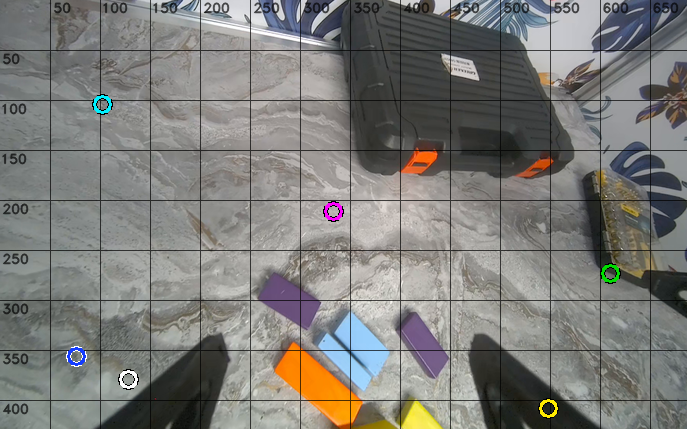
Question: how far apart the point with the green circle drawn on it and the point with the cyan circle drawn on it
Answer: Roughly 0.795 metres in a straight line.

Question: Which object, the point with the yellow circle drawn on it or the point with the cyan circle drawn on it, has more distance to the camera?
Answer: The point with the cyan circle drawn on it is further.

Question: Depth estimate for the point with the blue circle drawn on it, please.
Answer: It's about 0.224 metres away.

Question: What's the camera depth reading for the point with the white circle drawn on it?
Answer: Approximately 0.228 metres.

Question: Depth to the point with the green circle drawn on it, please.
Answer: Depth: 0.450 metres.

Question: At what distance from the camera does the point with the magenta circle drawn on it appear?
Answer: It's about 0.338 metres away.

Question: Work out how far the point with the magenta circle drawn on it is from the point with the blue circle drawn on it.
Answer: Best guess: 0.265 metres.

